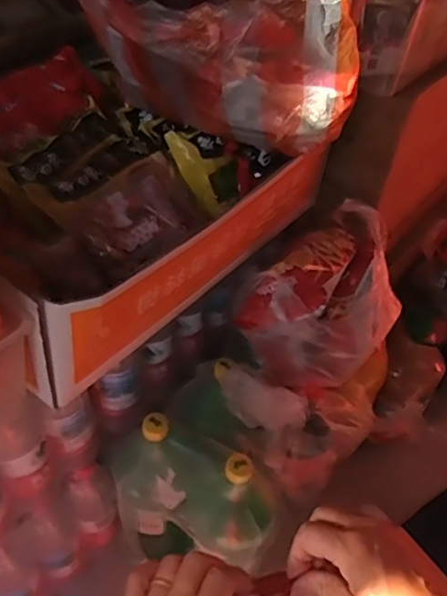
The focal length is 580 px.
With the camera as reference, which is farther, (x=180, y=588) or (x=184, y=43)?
(x=184, y=43)

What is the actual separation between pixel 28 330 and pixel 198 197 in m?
0.29

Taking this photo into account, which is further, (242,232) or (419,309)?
(419,309)

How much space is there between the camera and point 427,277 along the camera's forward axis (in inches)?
37.40

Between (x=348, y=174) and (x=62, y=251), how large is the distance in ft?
1.28

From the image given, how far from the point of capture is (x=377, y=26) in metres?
0.60

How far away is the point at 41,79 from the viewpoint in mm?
650

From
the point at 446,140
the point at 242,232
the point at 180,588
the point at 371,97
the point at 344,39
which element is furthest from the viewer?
the point at 446,140

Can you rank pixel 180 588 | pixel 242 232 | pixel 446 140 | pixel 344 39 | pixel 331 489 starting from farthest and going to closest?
pixel 446 140 → pixel 331 489 → pixel 242 232 → pixel 344 39 → pixel 180 588

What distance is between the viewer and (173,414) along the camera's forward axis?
764 mm

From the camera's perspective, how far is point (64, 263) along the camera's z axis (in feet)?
1.85

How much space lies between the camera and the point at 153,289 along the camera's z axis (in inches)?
20.49

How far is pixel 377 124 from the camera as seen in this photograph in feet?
2.25

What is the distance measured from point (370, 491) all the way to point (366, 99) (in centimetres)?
59.3

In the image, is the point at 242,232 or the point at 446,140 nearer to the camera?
the point at 242,232

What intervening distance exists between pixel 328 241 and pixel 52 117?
1.136ft

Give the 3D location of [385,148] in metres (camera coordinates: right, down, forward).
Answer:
(0.201, -0.185, 0.703)

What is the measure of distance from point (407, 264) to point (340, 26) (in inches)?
21.58

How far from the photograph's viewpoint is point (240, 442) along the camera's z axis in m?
0.70

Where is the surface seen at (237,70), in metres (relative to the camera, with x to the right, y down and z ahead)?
(0.013, -0.213, 0.530)

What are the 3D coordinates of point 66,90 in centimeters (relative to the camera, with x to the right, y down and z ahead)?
(-18.1, -23.9, 65.5)

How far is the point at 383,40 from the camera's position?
61.9 centimetres

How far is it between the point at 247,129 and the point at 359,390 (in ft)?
1.33
